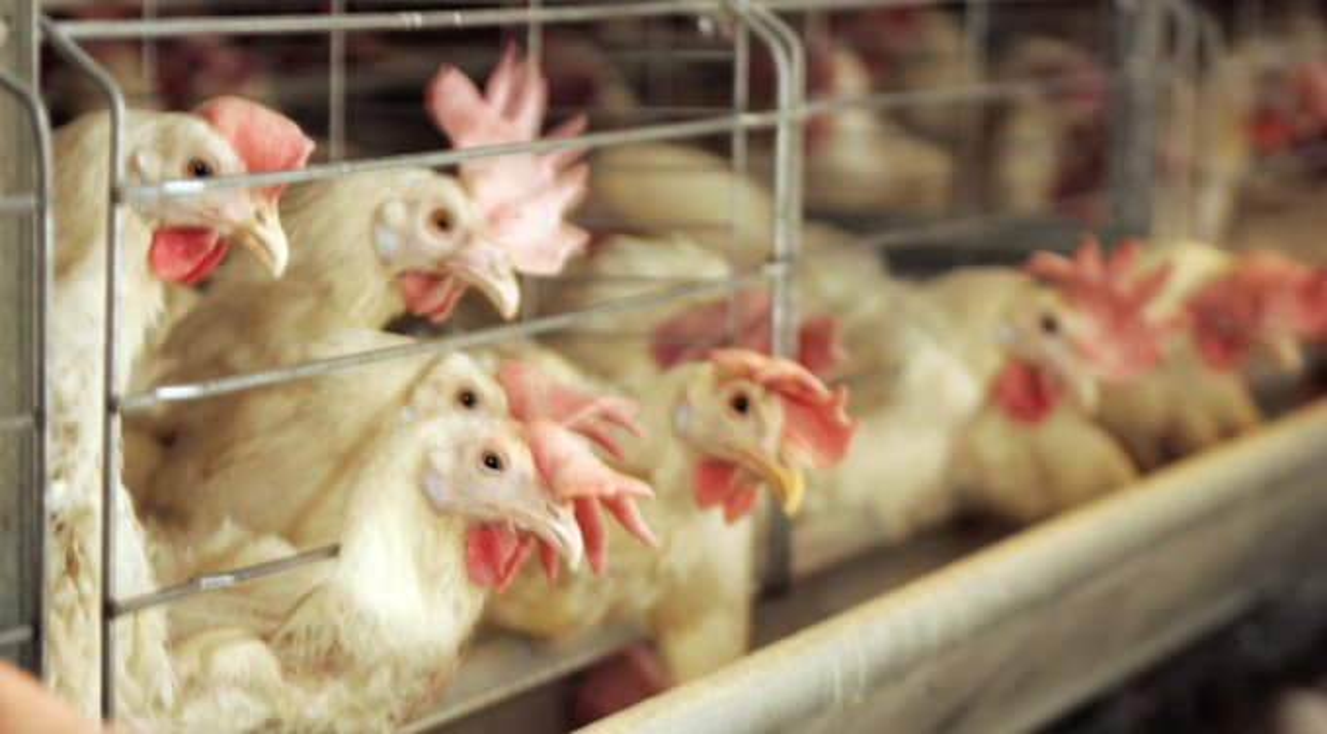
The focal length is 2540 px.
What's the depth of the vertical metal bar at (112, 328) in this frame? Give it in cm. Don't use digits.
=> one hundred eleven centimetres
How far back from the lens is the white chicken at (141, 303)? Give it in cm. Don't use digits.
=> one hundred twenty-one centimetres
